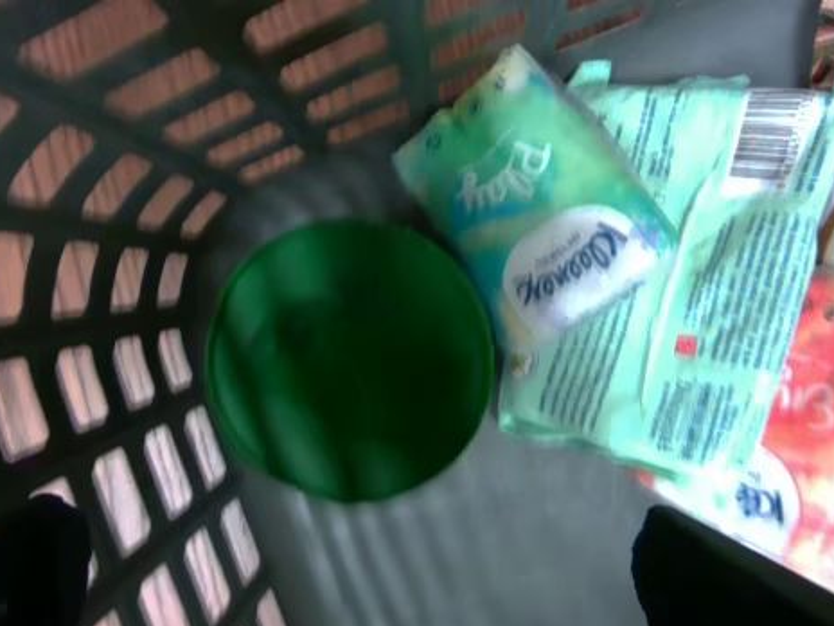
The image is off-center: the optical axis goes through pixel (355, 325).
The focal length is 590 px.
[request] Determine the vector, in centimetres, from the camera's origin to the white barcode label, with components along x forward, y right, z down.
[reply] (15.3, 11.3, -5.7)
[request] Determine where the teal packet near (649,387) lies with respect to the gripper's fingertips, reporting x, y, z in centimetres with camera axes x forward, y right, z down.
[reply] (6.7, 8.3, -1.6)
